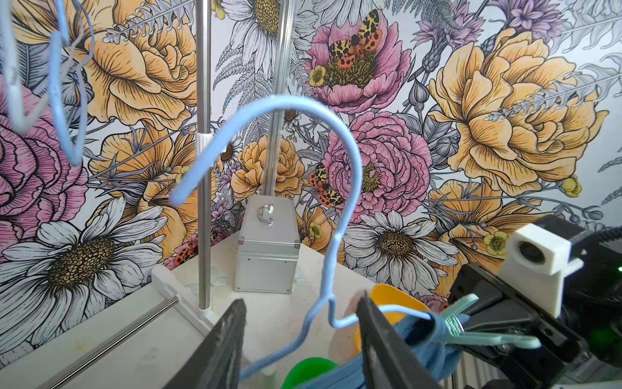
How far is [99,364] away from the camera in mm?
406

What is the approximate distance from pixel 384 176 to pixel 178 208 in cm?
60.6

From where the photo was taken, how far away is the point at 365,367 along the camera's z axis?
0.09 metres

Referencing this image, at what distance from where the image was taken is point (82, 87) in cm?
37.0

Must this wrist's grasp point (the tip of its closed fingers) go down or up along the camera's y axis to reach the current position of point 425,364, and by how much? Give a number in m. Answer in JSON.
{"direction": "down", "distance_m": 0.101}

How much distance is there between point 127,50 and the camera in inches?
16.03

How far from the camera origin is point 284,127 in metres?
0.83

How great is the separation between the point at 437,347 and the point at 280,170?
29.90 inches

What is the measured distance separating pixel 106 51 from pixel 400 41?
25.45 inches

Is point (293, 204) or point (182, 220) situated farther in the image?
point (293, 204)

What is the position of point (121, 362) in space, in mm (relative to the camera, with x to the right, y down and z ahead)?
(-348, 311, 415)

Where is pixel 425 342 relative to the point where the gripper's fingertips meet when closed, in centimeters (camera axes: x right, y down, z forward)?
(9.2, 6.0, 7.2)

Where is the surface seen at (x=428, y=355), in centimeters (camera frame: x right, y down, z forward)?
(11.2, 14.0, 19.5)

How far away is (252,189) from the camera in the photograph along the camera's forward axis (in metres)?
0.87

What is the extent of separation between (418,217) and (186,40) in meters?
0.74

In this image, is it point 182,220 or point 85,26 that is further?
point 182,220

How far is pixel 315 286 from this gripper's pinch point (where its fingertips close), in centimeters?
61.6

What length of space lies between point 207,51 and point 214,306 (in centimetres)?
52.7

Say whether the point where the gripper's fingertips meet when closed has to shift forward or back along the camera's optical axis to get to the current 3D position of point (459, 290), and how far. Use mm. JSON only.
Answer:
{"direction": "forward", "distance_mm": 169}

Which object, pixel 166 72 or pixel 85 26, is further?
pixel 166 72

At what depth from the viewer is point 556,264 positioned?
0.18 metres

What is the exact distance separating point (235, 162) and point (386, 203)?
51.1 centimetres

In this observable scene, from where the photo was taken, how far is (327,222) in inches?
32.81

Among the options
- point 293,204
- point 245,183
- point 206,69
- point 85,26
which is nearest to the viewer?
point 206,69

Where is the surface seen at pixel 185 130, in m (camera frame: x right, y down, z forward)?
(-0.299, -0.136, 0.550)

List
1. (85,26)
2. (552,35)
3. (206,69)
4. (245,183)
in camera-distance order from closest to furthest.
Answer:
(206,69) < (85,26) < (552,35) < (245,183)

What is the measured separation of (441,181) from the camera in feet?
1.98
